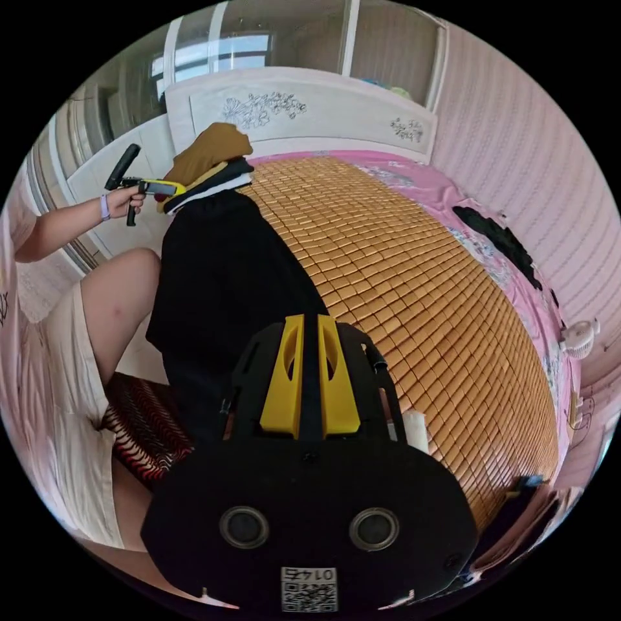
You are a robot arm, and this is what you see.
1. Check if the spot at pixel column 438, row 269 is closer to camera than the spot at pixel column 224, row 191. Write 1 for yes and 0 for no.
1
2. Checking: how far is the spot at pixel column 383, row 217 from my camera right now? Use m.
0.517 meters.
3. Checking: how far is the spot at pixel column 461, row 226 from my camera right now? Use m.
0.608 meters.
